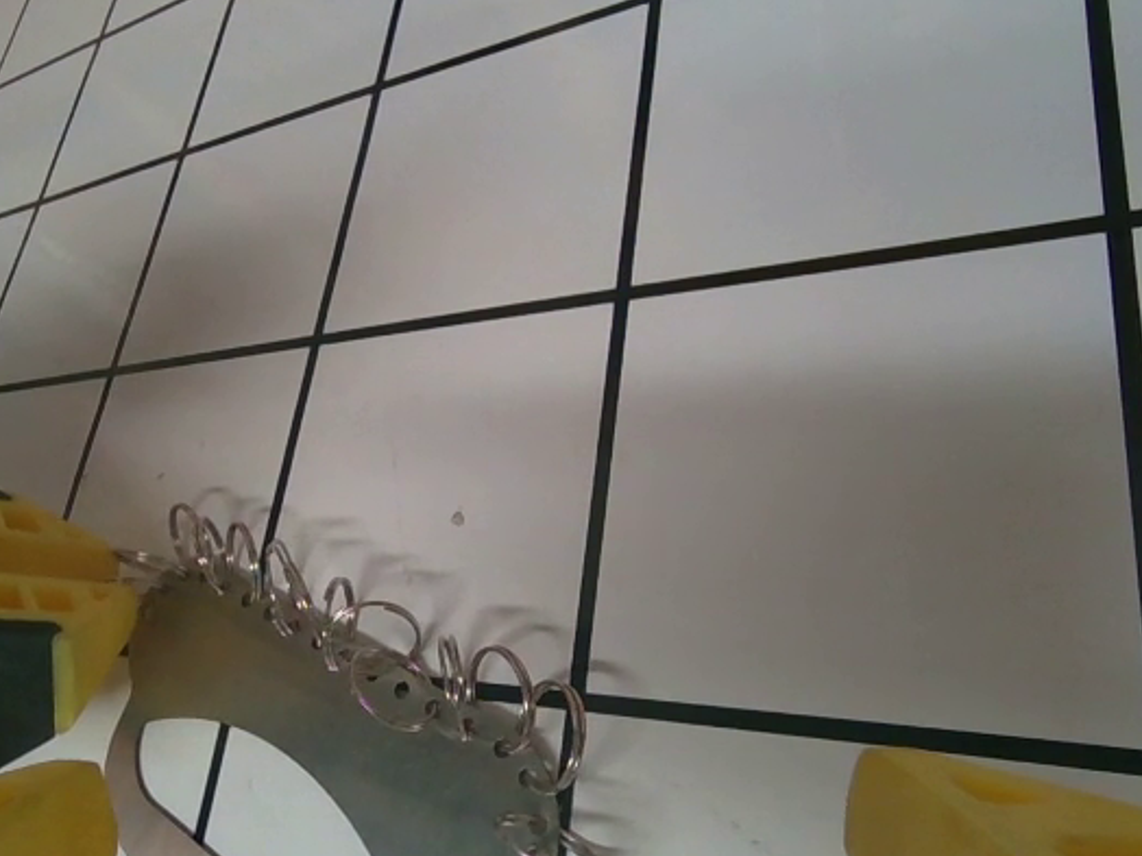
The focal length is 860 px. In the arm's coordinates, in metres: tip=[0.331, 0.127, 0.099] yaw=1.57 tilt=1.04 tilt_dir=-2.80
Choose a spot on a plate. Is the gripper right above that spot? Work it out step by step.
Plate: at (306, 756)
Where the gripper would land: (704, 853)
Gap right in the image ≈ -0.095 m
Gap up in the image ≈ 0.027 m
Image right, in the arm's axes = (cos(yaw), sin(yaw)) = (cos(1.57), sin(1.57)) = (0.001, 1.000)
Image up, in the arm's axes = (-sin(yaw), cos(yaw)) = (-1.000, 0.001)
Move = gap right * image right + gap up * image up = -0.095 * (0.001, 1.000) + 0.027 * (-1.000, 0.001) = (-0.027, -0.095) m
New position = tip + move = (0.331, 0.127) + (-0.027, -0.095) = (0.304, 0.032) m
Distance to move = sqrt((-0.027)^2 + (-0.095)^2) = 0.099 m
Lined up (within 0.02 m)? 0.099 >= 0.02, so no
